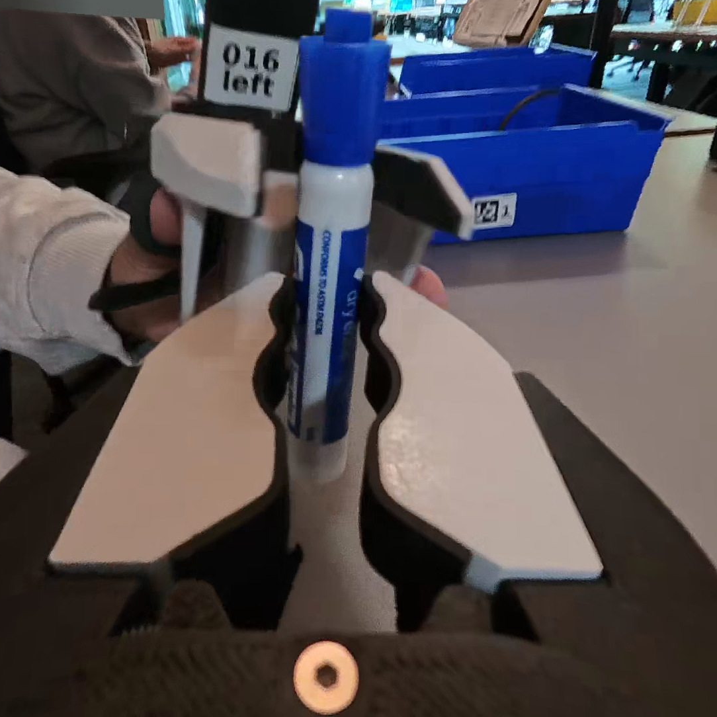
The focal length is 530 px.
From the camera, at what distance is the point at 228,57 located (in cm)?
20.9

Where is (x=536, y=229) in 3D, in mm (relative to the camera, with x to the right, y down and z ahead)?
(164, -125, 498)

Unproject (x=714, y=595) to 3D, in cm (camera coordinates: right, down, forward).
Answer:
(4.1, 2.7, 6.8)

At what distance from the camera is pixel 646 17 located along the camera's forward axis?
4.762 metres

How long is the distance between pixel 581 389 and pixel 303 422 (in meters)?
0.227

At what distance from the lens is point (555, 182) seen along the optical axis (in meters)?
0.465

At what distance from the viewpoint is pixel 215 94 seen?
21.8cm

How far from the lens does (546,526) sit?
0.074 m

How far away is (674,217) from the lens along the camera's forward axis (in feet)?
1.748

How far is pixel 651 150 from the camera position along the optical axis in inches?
17.72

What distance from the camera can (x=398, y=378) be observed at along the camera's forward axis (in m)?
0.096

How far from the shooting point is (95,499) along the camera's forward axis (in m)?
0.072

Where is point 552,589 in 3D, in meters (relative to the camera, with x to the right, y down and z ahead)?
(0.023, 0.027, 0.067)
